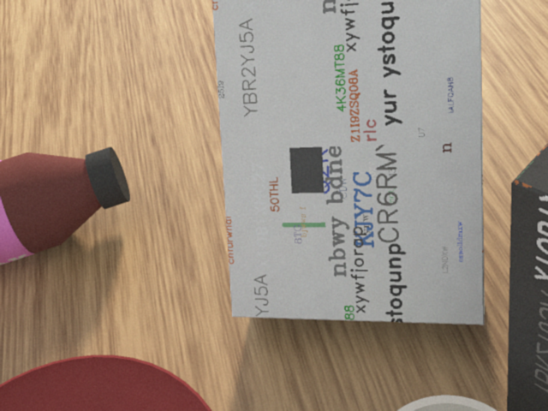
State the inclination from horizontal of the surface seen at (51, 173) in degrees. 30
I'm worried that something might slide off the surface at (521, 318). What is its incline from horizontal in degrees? 90
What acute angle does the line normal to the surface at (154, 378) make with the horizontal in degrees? 35
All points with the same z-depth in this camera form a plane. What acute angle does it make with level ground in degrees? 45
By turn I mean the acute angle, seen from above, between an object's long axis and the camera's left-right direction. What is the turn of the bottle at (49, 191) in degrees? 14
